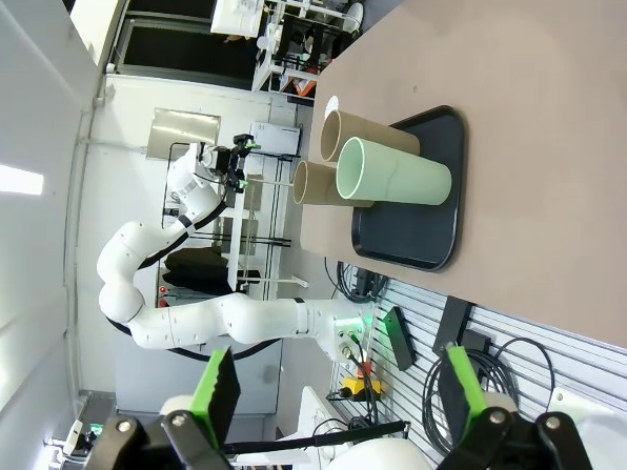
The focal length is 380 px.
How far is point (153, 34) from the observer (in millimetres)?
4137

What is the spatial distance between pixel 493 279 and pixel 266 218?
13.742 feet

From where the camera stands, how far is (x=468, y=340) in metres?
0.654

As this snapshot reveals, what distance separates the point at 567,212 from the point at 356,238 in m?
0.508

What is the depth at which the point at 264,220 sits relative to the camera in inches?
178.91

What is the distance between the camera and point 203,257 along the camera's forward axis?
160.99 inches

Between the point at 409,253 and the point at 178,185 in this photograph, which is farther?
the point at 178,185

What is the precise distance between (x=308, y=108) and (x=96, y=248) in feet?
10.050

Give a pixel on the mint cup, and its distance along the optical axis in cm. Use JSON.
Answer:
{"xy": [395, 176], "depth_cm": 49.8}

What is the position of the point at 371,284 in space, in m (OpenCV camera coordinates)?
(0.157, 0.133, 1.002)

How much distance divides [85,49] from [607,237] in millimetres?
4311

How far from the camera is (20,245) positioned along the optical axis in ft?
7.873

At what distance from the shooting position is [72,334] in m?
3.670

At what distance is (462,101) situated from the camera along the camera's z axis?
20.77 inches

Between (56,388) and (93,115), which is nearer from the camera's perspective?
(56,388)

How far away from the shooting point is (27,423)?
93.61 inches

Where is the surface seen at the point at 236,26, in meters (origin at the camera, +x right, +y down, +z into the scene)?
(-0.672, -1.819, 2.896)

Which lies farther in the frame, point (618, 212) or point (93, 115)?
point (93, 115)
